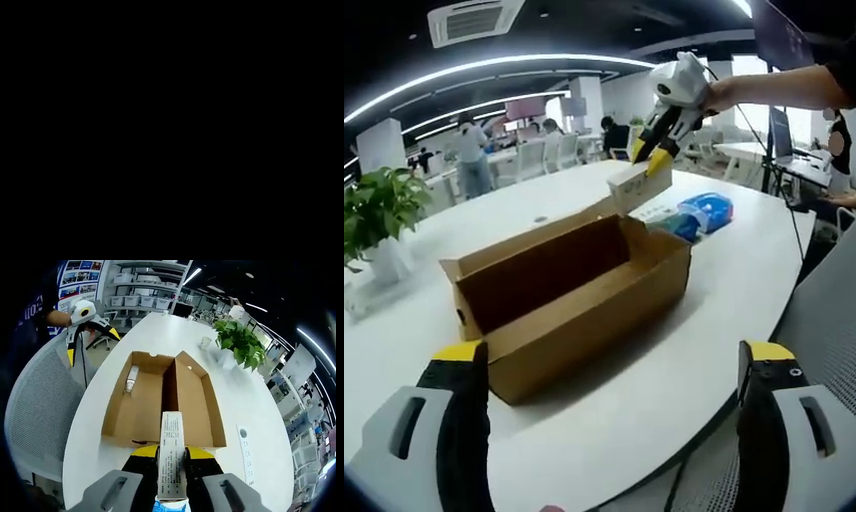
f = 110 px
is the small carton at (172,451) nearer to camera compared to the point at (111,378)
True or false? true
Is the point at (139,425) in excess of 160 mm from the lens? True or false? true
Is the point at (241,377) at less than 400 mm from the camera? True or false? false
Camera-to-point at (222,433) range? 291 mm
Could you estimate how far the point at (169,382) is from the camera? 368 mm
